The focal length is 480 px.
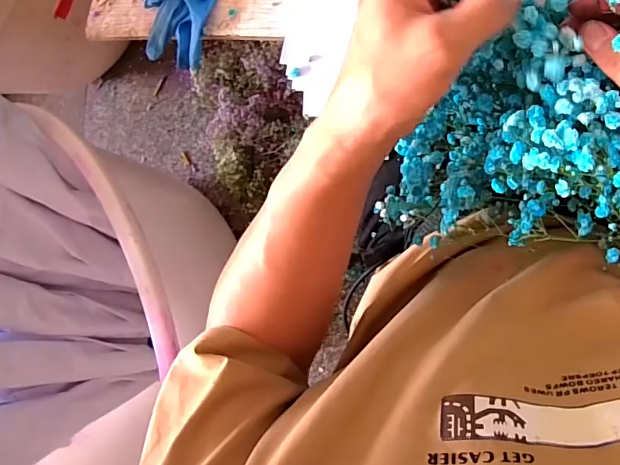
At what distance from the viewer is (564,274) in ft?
1.015

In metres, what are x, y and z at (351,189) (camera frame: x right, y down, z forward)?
(0.024, -0.024, 0.273)

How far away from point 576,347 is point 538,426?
0.244 feet

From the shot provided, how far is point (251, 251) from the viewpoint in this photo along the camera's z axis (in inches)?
12.49

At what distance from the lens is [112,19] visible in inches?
22.45

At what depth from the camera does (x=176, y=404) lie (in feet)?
1.046

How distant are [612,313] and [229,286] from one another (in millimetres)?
264

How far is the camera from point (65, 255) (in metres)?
0.799

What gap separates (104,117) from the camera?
1353 millimetres

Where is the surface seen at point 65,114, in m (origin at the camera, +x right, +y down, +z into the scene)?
(-0.853, -0.344, 1.439)

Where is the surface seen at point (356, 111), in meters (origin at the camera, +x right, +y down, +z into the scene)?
(0.022, -0.060, 0.235)

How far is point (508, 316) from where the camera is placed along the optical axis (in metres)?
0.284

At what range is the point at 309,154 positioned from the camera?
266 mm

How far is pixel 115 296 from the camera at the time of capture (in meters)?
0.941
